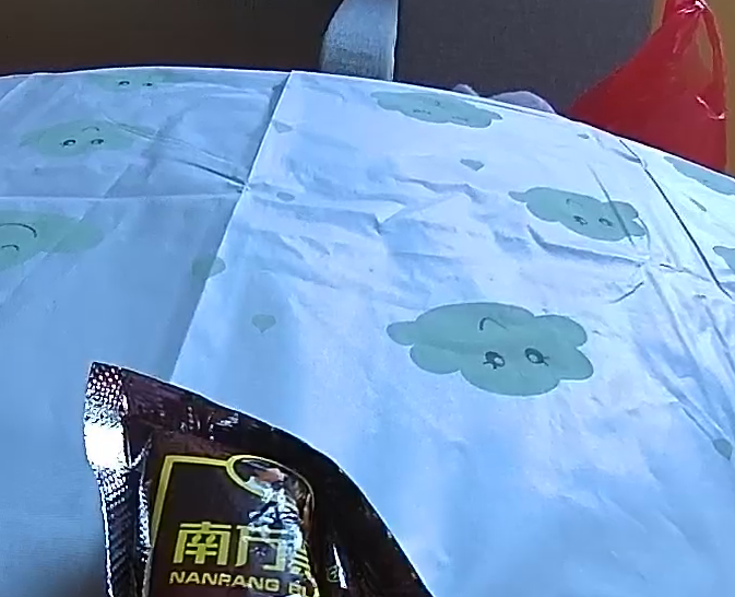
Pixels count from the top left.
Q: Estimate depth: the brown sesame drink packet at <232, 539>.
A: The photo places the brown sesame drink packet at <232, 539> at a depth of 101 mm.
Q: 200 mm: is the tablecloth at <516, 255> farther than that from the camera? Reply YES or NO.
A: YES.
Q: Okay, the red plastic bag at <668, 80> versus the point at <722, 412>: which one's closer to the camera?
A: Between the point at <722, 412> and the red plastic bag at <668, 80>, the nearer to the camera turns out to be the point at <722, 412>.
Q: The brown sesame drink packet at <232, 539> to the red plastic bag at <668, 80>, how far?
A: Straight-line distance, the brown sesame drink packet at <232, 539> to the red plastic bag at <668, 80>: 640 mm.
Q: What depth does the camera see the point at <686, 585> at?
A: The point at <686, 585> sits 142 mm from the camera.
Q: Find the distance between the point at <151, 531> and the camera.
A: From the lens, the point at <151, 531> is about 102 mm away.
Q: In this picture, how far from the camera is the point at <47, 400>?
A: The point at <47, 400> lies at roughly 161 mm from the camera.
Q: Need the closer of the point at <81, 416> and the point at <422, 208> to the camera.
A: In this photo, of the point at <81, 416> and the point at <422, 208>, the one closer to the camera is the point at <81, 416>.
